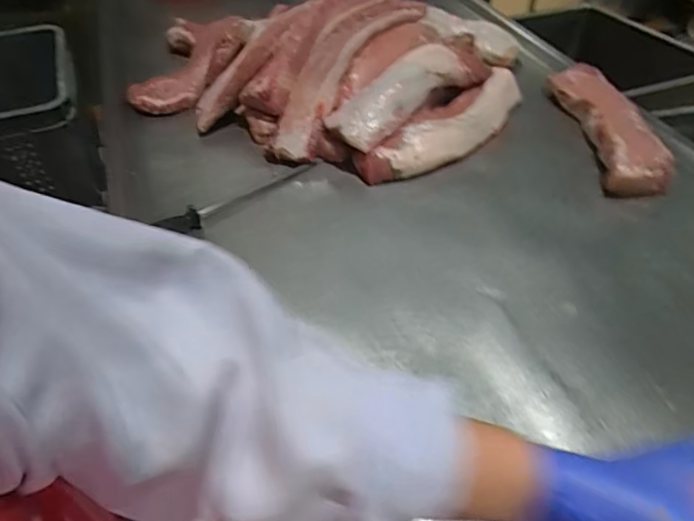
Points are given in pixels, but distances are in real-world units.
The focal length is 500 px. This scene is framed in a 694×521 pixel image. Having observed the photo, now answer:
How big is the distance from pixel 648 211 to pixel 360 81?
2.054ft

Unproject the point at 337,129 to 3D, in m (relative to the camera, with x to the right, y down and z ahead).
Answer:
(-0.020, -0.262, 1.007)

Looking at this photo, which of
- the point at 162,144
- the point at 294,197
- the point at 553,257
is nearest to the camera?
the point at 553,257

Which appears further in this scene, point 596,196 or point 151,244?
point 596,196

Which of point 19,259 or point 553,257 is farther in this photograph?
point 553,257

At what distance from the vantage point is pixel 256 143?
1101 millimetres

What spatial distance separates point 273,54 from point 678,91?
1261 millimetres

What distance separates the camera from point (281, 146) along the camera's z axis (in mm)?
1033

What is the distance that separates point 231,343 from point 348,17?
39.26 inches

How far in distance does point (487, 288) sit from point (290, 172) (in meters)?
0.452

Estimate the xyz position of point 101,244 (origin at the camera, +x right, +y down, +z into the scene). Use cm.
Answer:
(-14.0, -0.9, 28.5)

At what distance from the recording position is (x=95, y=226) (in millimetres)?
287

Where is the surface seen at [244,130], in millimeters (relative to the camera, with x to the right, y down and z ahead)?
(-228, -290, 1116)

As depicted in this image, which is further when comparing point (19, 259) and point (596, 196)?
point (596, 196)

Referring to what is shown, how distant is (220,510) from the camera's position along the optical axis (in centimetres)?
31.8

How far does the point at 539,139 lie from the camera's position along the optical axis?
1143 millimetres

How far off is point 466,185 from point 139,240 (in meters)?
0.801

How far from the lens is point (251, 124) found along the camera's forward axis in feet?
3.572

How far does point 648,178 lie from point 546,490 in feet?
2.692

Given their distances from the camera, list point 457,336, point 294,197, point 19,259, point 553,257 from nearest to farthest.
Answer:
point 19,259 < point 457,336 < point 553,257 < point 294,197

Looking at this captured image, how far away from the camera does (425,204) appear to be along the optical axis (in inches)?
38.21

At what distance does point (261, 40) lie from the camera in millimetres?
1078

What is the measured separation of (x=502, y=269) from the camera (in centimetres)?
84.9
